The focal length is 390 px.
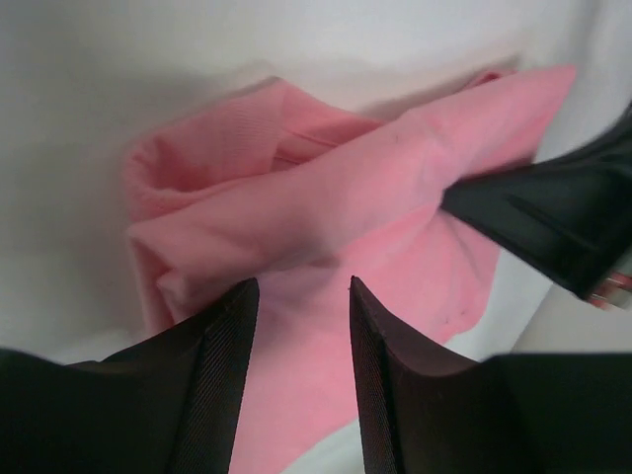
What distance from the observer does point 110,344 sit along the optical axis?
127 millimetres

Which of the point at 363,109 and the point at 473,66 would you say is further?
the point at 473,66

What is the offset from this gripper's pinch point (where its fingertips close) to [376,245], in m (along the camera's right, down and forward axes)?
(0.035, -0.014, 0.039)

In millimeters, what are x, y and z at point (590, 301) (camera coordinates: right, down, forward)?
(137, 30, 192)

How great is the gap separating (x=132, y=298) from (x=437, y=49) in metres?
0.154

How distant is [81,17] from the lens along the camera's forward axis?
8.2 centimetres

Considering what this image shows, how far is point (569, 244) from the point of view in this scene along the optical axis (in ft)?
0.656

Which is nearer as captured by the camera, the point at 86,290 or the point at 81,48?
the point at 81,48

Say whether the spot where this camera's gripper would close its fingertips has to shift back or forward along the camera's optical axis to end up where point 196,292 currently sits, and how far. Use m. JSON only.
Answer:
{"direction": "back", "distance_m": 0.032}

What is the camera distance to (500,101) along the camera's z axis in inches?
6.83

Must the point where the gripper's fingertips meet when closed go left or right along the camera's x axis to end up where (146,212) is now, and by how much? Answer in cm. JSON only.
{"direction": "left", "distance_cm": 4.2}

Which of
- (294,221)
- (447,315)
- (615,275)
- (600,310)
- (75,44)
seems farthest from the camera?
(600,310)

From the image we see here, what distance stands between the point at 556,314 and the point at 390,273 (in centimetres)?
65.4

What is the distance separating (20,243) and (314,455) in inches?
10.96

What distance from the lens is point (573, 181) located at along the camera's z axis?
0.191 m

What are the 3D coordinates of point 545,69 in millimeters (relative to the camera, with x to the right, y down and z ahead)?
(112, -84, 188)

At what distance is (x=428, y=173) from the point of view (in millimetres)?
168

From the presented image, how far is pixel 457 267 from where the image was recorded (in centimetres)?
26.5

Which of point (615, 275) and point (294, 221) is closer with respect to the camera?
point (294, 221)

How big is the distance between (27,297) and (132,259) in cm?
2.8

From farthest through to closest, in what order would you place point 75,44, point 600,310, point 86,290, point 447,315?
1. point 600,310
2. point 447,315
3. point 86,290
4. point 75,44

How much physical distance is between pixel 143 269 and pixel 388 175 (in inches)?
3.69

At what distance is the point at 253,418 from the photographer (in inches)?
7.84

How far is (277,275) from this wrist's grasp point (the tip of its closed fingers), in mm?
12

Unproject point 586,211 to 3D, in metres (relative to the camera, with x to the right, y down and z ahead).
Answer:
(0.136, -0.015, 0.194)

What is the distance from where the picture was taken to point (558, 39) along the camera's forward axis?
23.3 cm

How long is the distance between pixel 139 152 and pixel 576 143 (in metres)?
0.392
